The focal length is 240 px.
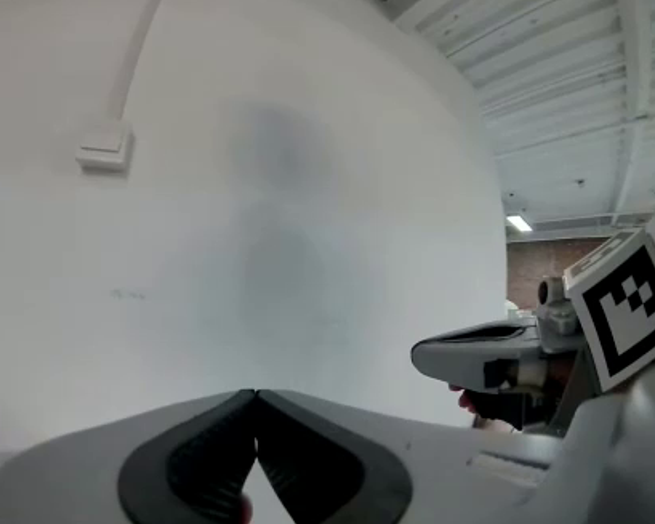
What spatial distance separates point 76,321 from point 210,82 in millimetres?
565

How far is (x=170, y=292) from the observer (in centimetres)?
36.3

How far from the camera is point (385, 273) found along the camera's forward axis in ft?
2.324

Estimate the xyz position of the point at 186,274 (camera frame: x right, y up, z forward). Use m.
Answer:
(-0.252, -0.022, 0.384)

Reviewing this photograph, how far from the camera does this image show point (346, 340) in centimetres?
60.9

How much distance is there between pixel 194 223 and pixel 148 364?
0.919ft

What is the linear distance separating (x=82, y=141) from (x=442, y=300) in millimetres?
1112

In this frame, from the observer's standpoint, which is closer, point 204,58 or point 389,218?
point 204,58

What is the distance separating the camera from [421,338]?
0.822 meters

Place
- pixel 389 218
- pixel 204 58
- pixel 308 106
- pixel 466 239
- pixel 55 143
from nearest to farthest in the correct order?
pixel 55 143 → pixel 204 58 → pixel 308 106 → pixel 389 218 → pixel 466 239

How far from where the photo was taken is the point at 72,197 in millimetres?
258

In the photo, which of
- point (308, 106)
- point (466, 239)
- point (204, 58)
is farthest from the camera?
point (466, 239)

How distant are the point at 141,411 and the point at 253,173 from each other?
53.0cm

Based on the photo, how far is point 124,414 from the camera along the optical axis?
28.7cm

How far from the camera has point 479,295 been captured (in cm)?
115.9

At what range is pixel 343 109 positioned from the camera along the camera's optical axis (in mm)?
662

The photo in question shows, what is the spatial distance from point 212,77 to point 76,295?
53.8 centimetres

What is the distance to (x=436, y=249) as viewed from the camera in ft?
2.935

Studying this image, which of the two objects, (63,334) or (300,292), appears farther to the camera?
(300,292)

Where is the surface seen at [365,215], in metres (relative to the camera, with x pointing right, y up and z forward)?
(0.106, 0.126, 0.673)

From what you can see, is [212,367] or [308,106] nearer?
[212,367]

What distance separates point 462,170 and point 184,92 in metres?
1.186

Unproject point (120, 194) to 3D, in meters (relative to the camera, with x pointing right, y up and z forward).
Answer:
(-0.351, 0.128, 0.314)
